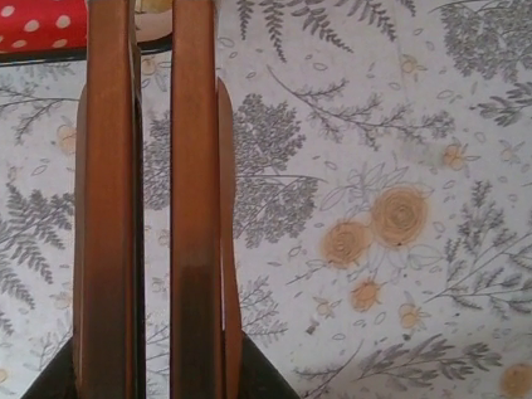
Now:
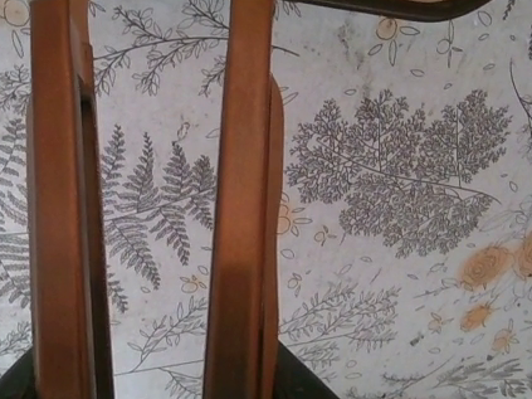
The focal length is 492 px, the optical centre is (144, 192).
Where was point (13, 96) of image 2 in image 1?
out of view
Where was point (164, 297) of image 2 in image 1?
[42, 316]
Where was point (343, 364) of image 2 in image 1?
hidden
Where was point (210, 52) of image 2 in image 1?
[14, 113]
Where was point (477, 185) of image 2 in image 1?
[294, 170]
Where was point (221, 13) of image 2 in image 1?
[13, 85]
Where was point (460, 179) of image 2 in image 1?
[275, 168]
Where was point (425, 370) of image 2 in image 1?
[340, 360]
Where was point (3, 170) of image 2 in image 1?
out of view
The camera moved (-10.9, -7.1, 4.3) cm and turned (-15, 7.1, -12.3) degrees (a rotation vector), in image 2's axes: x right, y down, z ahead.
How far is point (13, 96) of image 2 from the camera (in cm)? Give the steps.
In image 1: out of view, so can't triangulate
Depth by eye ≈ 18.0 cm
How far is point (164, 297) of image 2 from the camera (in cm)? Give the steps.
In image 1: (42, 316)
Lens distortion: small
With the camera's turn undone = (42, 316) rotated by (15, -7.1, 12.3) degrees = (-31, 156)
Disparity in x = -31 - 164 = -195 px
Pixels from centre = -31 - 144 = -175 px
Depth = (focal length × move right - pixels from centre × move ahead) / disparity = (492 × (-10.9) - (-175) × 4.3) / (-195) = (-5362.8 - (-752.5)) / (-195) = -4610.3 / (-195) = 23.6 cm
